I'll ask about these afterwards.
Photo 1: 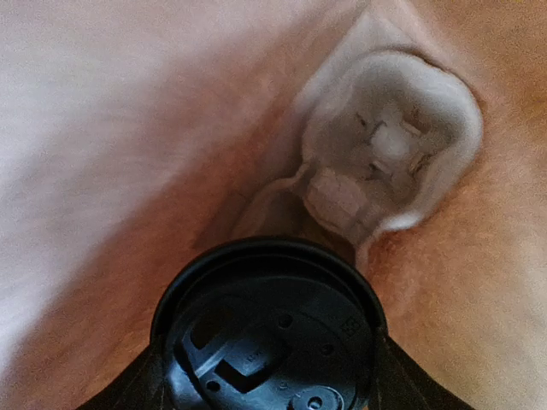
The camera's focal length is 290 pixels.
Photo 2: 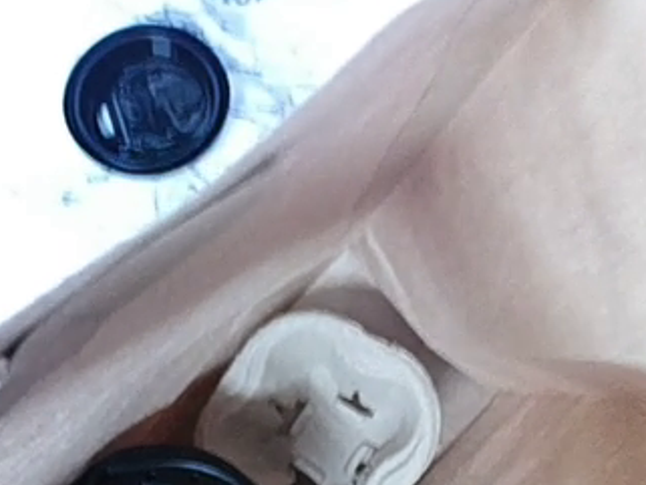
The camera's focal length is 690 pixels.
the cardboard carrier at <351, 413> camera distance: 35 cm
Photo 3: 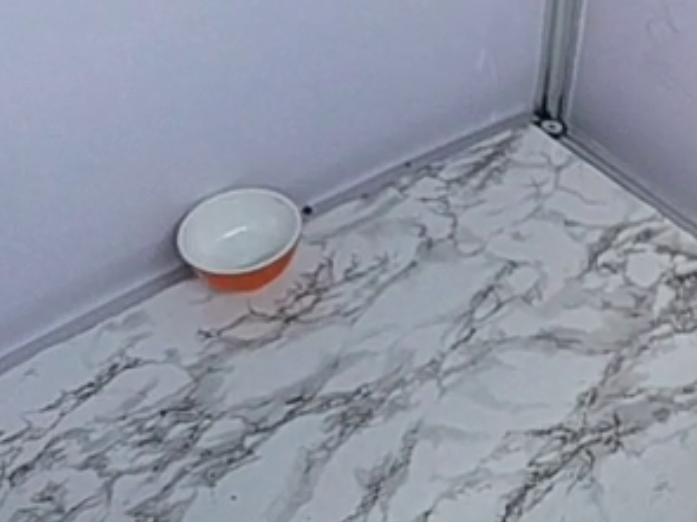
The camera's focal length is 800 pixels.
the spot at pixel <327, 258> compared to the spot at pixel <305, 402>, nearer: the spot at pixel <305, 402>
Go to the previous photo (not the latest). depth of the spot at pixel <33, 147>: 37 cm
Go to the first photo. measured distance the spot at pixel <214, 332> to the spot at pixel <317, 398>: 4 cm
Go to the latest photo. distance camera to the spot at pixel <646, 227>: 78 cm
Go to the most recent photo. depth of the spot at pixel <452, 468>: 60 cm
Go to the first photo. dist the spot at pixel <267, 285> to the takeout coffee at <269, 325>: 1 cm
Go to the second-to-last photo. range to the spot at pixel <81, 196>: 37 cm
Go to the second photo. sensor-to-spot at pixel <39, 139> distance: 37 cm
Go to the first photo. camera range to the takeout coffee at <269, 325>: 8 cm
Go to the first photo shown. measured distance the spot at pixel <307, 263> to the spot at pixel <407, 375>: 4 cm
